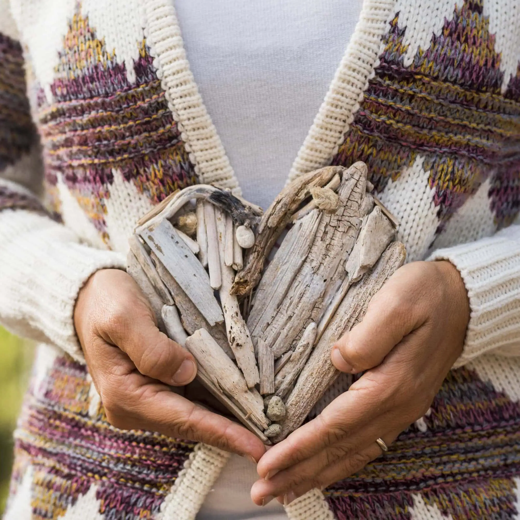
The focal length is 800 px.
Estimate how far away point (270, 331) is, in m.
0.442
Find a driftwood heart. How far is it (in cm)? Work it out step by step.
Location: (269, 300)
Endpoints: (194, 356), (371, 187)
Size in the image = √((371 − 194)² + (356 − 187)²) = 245 px
True size ≈ 13.5 cm
Distance from the camera = focal length × true size ÷ size in the image = 800 × 13.5 ÷ 245 = 44.1 cm
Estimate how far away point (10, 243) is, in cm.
50.8
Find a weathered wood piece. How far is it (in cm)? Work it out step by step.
Location: (333, 332)
Endpoints: (275, 441), (395, 241)
Size in the image = √((395 − 275)² + (441 − 241)²) = 233 px
True size ≈ 12.8 cm
Distance from the camera = focal length × true size ÷ size in the image = 800 × 12.8 ÷ 233 = 43.9 cm
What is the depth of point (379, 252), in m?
0.446
